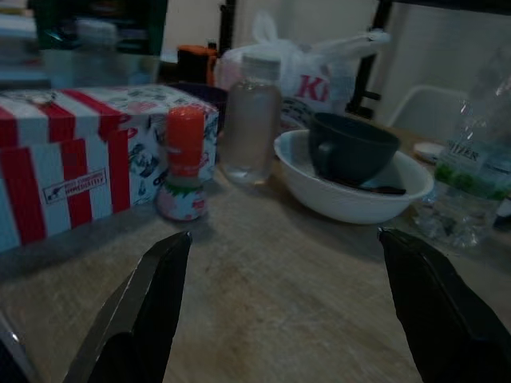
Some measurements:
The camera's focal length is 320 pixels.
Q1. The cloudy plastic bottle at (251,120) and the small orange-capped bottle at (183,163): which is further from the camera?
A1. the cloudy plastic bottle

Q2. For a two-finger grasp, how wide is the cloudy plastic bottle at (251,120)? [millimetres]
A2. 65 mm

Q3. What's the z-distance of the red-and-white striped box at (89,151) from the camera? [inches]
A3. 11.0 in

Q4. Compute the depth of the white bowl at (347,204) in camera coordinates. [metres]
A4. 0.331 m

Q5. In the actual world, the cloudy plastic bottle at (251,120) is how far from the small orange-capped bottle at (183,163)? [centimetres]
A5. 10.6 cm

